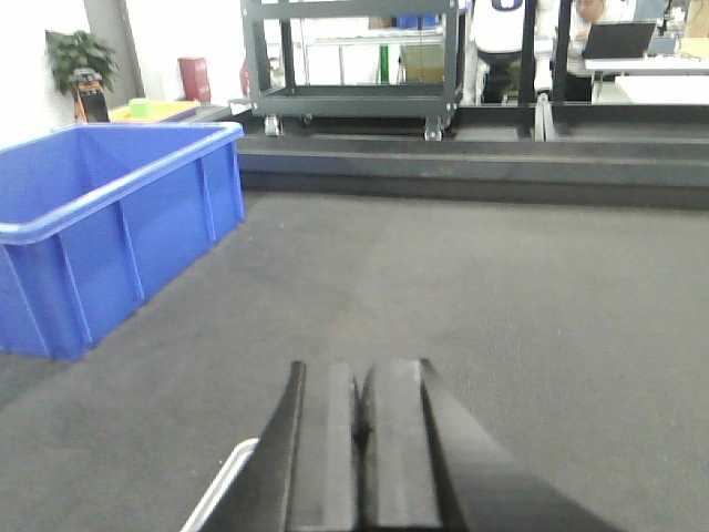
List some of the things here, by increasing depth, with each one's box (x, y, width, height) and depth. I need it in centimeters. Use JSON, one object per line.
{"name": "blue plastic bin", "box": [0, 124, 244, 235], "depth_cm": 63.7}
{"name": "black metal cart", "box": [242, 0, 223, 140], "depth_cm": 171.0}

